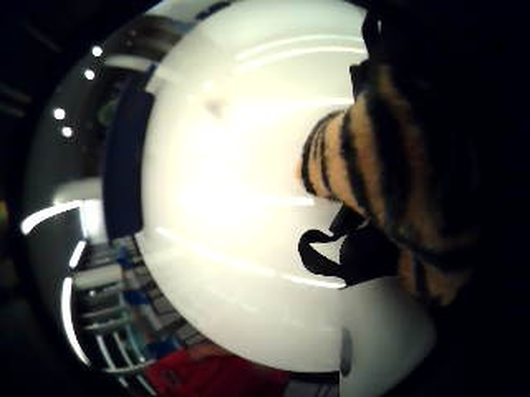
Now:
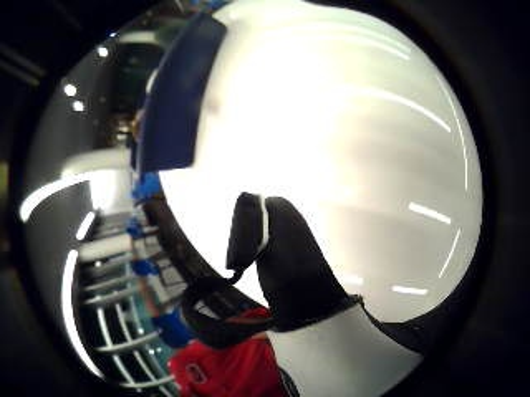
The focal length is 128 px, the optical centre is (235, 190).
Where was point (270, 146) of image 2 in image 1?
[169, 224]
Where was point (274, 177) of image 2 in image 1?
[173, 245]
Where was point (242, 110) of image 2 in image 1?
[157, 193]
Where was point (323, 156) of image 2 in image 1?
[188, 237]
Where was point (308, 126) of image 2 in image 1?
[180, 215]
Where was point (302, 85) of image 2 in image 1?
[177, 180]
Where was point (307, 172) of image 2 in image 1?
[184, 246]
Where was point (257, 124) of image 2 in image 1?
[163, 207]
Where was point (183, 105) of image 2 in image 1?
[126, 185]
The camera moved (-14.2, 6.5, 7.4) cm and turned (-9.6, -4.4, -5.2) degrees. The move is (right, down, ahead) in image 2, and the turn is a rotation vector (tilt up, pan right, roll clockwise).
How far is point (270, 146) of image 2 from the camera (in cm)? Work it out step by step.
Match in image 1: (169, 224)
Lens distortion: too large to triangulate
Estimated depth ≈ 14.2 cm
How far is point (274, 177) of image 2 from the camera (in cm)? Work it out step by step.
Match in image 1: (173, 245)
Lens distortion: too large to triangulate
Estimated depth ≈ 14.4 cm
